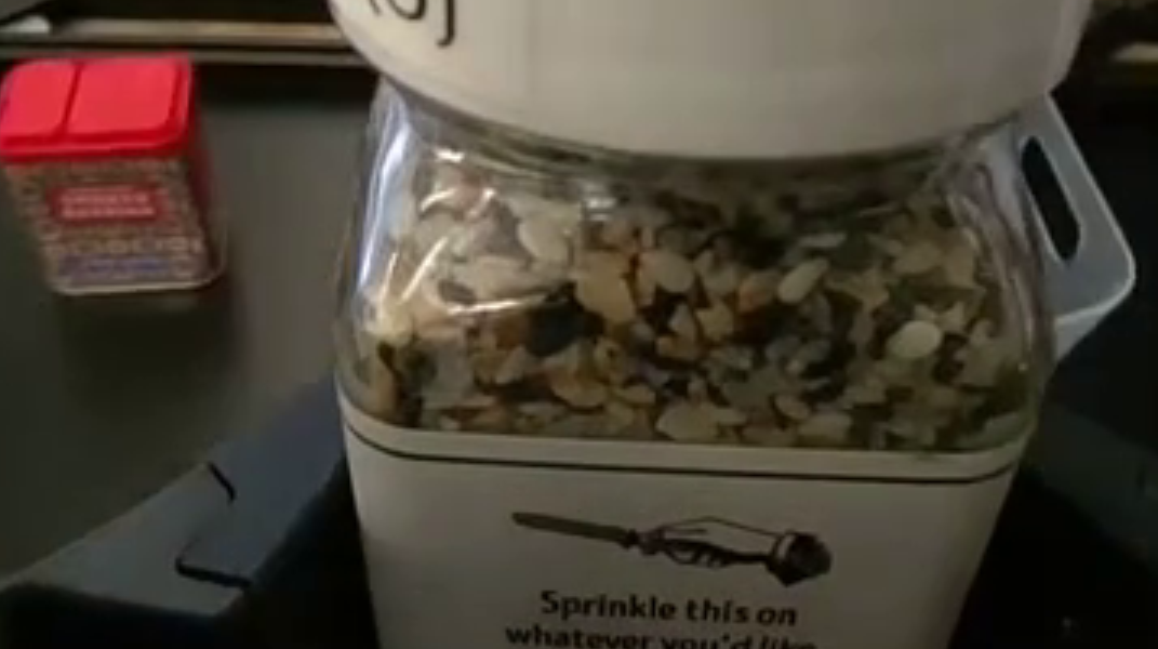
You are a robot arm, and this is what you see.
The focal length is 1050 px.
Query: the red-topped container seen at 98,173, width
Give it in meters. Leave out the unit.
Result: 0.069
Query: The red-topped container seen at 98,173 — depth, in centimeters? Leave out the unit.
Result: 36.7
